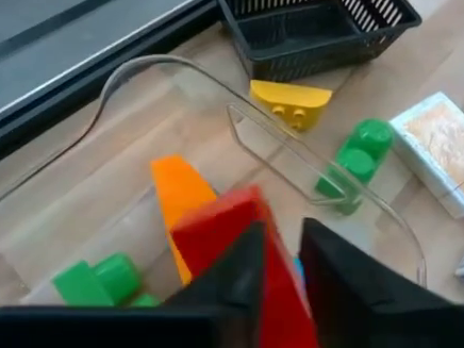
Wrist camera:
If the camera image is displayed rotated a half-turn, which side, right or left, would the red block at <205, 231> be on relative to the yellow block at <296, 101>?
right

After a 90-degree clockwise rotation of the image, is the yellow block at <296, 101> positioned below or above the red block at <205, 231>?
below

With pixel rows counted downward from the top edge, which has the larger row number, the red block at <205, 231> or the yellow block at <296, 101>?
the red block

